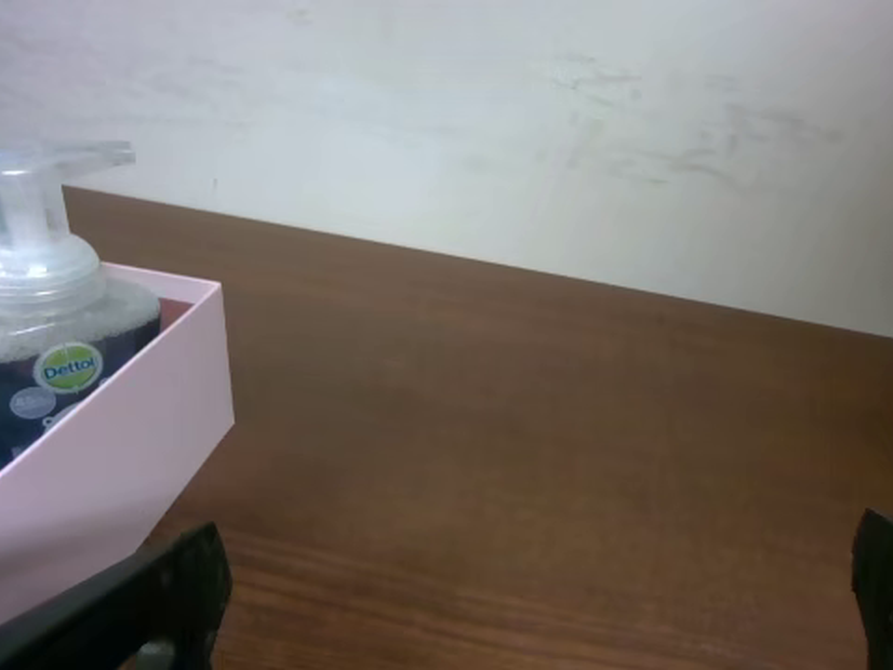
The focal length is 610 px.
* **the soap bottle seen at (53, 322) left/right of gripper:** Left.
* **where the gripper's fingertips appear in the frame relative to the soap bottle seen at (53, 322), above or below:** Below.
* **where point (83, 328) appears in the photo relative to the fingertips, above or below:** Above.
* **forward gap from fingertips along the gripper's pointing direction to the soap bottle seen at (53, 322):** 15cm.
